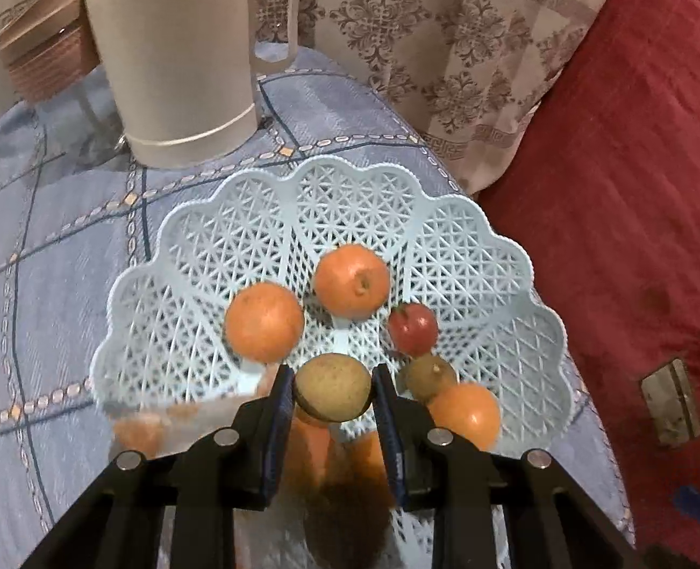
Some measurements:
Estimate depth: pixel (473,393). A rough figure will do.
13cm

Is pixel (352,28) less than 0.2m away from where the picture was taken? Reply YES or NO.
NO

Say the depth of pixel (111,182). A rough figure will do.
21cm

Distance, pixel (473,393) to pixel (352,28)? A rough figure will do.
46cm

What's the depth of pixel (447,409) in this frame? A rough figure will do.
13cm

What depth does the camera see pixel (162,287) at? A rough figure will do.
14cm

